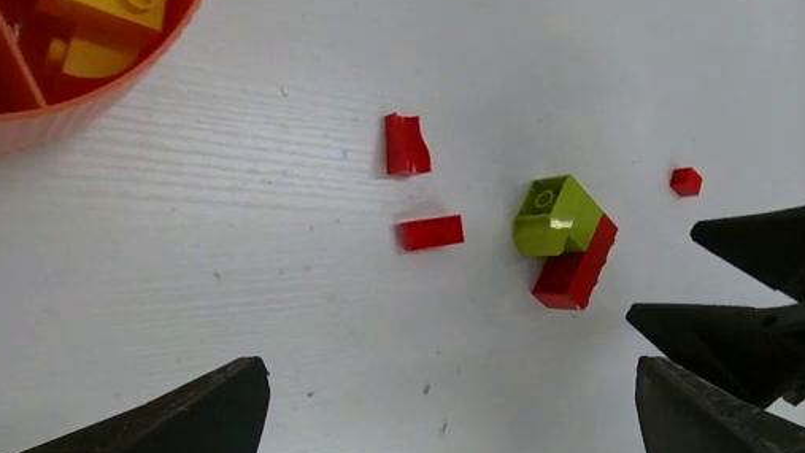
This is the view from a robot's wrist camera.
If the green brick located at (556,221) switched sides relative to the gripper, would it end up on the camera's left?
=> Yes.
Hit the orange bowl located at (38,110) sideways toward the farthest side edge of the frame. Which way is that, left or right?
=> Right.
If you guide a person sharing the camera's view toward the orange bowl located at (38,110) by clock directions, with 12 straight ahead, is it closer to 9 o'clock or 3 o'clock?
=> 9 o'clock.
